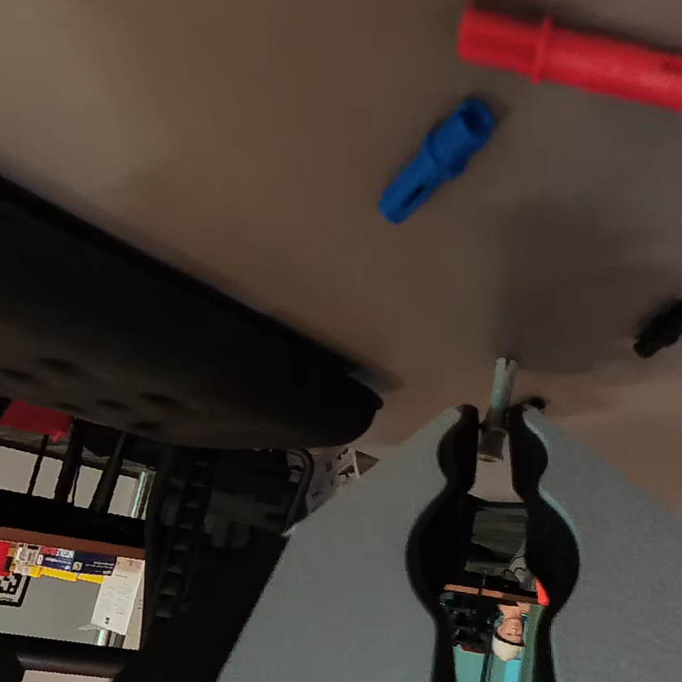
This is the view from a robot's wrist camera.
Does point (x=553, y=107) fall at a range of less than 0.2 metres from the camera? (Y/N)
Y.
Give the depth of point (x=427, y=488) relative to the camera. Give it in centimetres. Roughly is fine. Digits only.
10
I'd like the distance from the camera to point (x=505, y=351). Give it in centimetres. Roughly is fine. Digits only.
15
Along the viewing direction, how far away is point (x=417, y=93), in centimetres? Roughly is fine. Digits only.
8
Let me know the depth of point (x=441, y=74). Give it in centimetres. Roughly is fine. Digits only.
8
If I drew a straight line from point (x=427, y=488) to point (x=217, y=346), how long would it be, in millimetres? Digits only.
67
